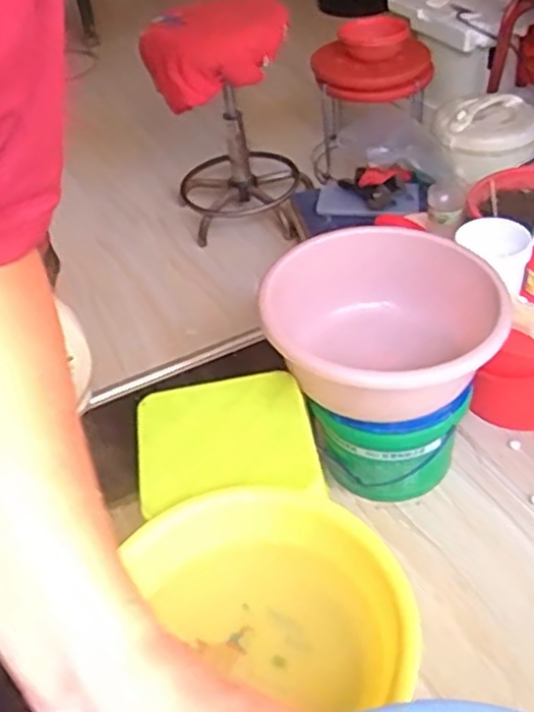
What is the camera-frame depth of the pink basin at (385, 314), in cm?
114.3
